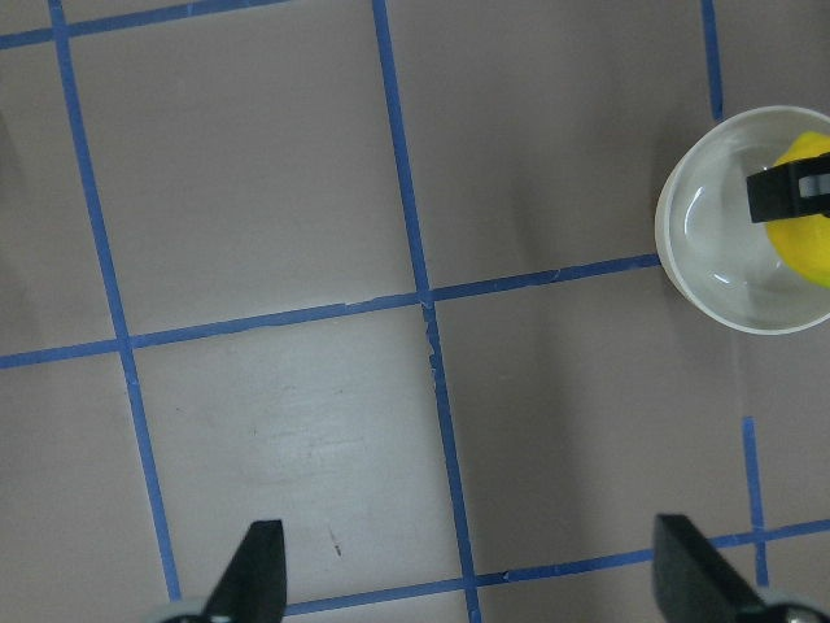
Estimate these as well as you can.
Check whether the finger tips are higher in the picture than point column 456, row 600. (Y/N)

Y

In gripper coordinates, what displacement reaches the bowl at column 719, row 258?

right: 216 mm / up: 65 mm / forward: 312 mm

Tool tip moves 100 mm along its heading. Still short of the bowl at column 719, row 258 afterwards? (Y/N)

Y

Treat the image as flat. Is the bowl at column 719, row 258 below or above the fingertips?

above

